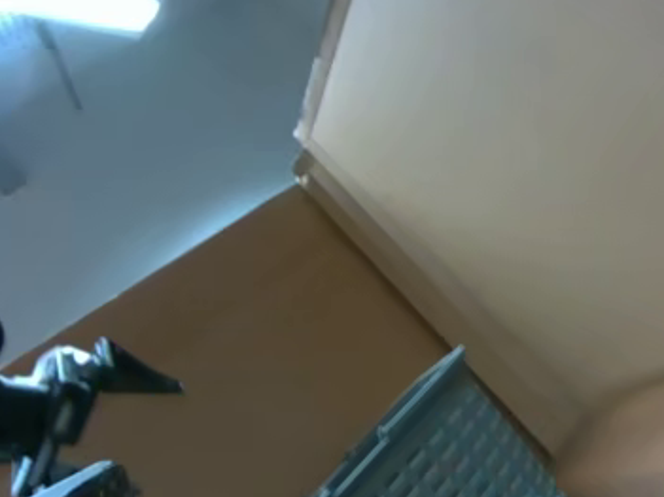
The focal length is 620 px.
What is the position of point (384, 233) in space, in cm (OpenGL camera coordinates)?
(11.3, 3.1, -127.9)

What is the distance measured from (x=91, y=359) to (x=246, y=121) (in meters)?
3.348

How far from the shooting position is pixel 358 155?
1.189 meters

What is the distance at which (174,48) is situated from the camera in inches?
150.50

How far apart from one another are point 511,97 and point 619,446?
535 millimetres

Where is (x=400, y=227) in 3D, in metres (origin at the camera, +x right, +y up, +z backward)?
(0.139, 0.042, -1.230)

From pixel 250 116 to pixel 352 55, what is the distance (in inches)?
110.84

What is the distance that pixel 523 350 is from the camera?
1.151 m

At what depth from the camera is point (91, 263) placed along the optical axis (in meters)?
3.384

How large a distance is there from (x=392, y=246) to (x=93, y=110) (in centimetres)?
286.6

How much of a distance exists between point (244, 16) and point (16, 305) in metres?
2.111

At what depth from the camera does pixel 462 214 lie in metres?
1.050

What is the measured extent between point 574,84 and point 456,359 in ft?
1.220

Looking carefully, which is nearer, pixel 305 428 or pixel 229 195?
pixel 305 428

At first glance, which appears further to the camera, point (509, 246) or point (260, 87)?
point (260, 87)

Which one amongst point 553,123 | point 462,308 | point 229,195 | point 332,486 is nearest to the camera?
point 332,486

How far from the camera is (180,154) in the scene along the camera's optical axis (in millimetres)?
3627

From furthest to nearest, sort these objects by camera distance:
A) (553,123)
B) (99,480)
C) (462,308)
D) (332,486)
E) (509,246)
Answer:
1. (462,308)
2. (509,246)
3. (553,123)
4. (332,486)
5. (99,480)

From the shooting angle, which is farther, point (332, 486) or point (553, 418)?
point (553, 418)

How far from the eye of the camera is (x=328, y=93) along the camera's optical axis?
1.148m

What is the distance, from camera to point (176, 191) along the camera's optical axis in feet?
11.659

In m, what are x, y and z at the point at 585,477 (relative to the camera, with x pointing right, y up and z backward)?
(0.377, -0.343, -0.861)

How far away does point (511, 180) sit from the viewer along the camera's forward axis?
0.907 m
